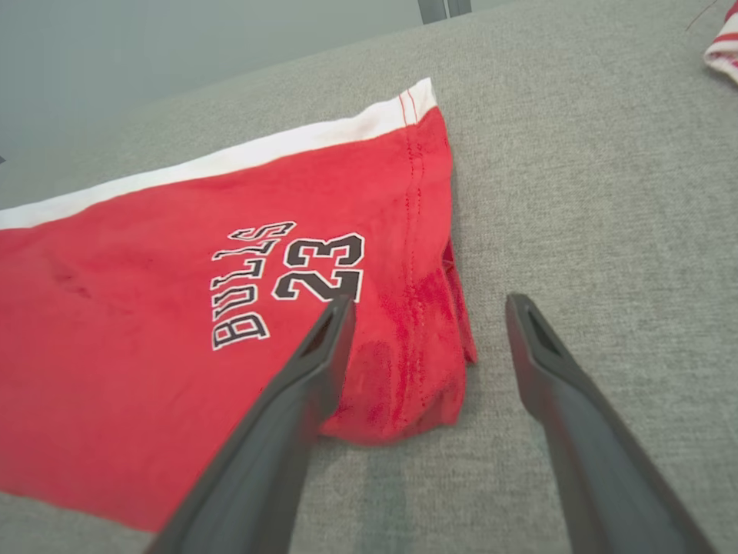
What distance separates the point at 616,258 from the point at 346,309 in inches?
3.64

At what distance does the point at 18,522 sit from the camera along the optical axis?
0.157m

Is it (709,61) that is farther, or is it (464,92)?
(464,92)

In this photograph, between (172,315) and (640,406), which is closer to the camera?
(640,406)

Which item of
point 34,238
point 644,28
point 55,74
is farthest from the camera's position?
point 55,74

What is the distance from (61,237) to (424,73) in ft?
0.737

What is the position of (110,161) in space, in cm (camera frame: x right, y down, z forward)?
(-20.3, -9.1, 31.8)

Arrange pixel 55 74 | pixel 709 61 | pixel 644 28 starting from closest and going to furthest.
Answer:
pixel 709 61, pixel 644 28, pixel 55 74

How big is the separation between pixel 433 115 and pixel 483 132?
0.027 meters

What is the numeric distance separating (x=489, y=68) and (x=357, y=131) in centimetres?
9.1

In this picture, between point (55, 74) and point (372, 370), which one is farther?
point (55, 74)

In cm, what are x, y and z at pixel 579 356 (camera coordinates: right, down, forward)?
(6.4, 2.4, 10.8)

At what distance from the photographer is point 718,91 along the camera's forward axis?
0.141 m

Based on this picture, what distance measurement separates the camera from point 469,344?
119 mm

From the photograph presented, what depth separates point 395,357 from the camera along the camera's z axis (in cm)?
11.4

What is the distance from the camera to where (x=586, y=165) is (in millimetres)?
143

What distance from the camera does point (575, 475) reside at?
0.060m

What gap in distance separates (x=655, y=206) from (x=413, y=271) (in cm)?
9.1

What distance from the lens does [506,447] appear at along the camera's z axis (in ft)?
0.341

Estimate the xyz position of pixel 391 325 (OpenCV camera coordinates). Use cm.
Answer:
(0.8, 1.6, 12.2)

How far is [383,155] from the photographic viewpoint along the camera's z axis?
0.562ft

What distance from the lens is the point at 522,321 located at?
90 mm

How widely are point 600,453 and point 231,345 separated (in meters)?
0.120
